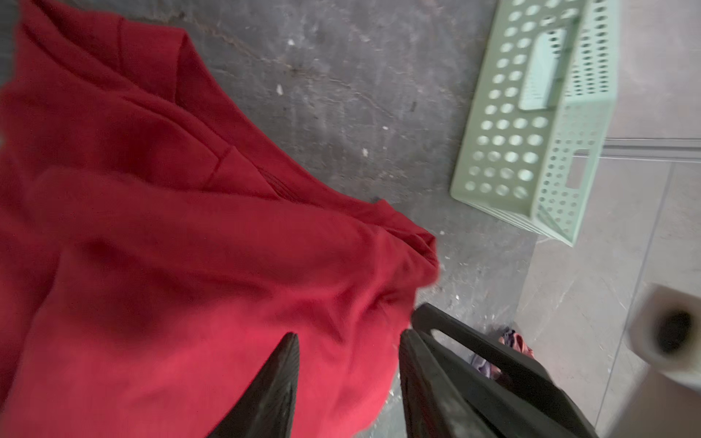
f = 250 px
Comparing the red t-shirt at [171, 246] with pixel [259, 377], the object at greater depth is the red t-shirt at [171, 246].
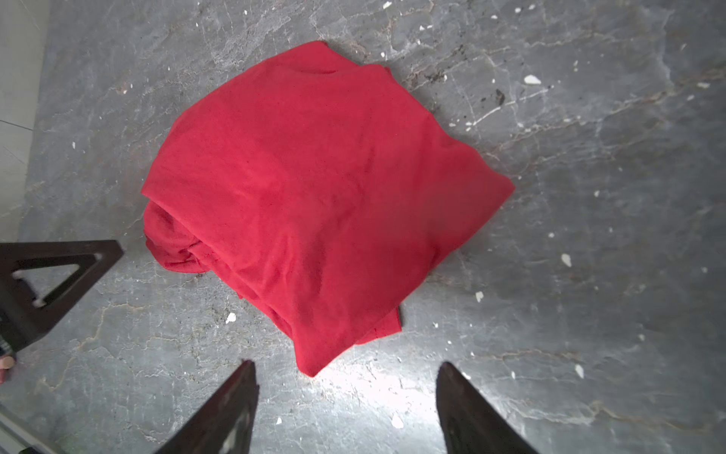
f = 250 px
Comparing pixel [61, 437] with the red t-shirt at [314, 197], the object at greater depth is pixel [61, 437].
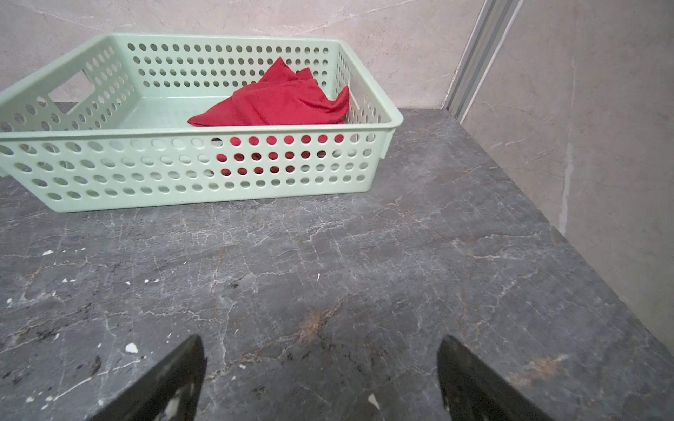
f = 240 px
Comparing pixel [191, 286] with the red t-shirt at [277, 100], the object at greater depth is the red t-shirt at [277, 100].
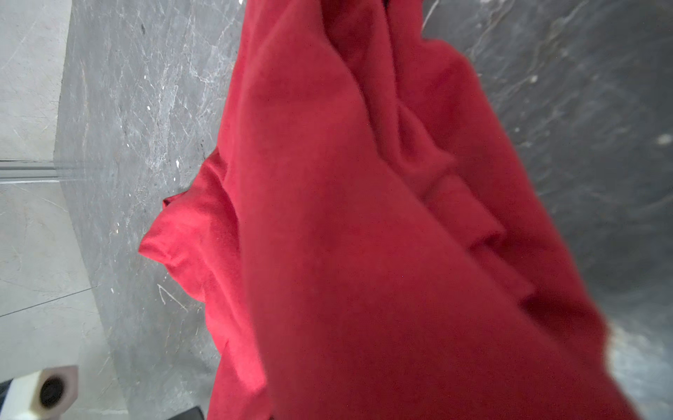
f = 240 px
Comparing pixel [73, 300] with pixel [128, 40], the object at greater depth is pixel [73, 300].
